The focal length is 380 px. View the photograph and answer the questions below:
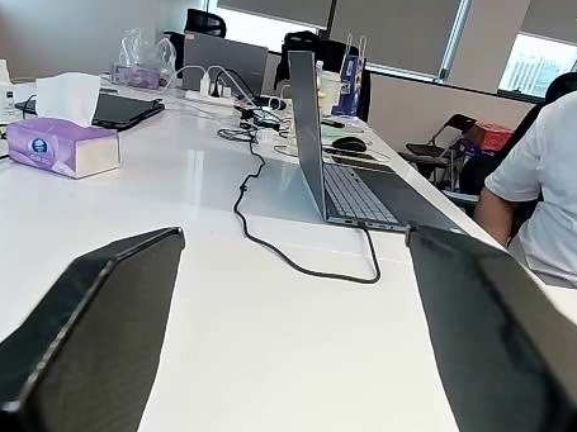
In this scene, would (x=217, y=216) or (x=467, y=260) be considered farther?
(x=217, y=216)

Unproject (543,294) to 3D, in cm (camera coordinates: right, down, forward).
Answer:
(4.2, 1.3, 6.2)

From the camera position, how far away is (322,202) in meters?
0.60

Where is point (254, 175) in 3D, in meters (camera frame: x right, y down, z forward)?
(-0.070, -0.083, 0.786)

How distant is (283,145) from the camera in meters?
1.13

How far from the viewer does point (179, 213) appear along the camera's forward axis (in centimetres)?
54.8

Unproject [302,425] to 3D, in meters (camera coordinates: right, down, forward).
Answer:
(0.010, 0.148, 0.274)

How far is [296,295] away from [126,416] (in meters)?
0.35

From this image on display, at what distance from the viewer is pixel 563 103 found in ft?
2.67

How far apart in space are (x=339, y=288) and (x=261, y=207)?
226 mm

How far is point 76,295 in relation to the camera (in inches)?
2.50

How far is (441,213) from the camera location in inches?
32.23

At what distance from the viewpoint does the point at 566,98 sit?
0.82m

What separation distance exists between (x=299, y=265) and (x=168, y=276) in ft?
1.27

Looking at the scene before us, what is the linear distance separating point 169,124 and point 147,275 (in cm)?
107.5

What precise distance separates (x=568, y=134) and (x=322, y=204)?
1.909ft

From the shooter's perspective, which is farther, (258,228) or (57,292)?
(258,228)

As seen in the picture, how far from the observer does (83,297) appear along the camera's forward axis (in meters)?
0.06

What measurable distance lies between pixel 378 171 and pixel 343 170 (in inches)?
4.58

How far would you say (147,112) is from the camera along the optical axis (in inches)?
43.53
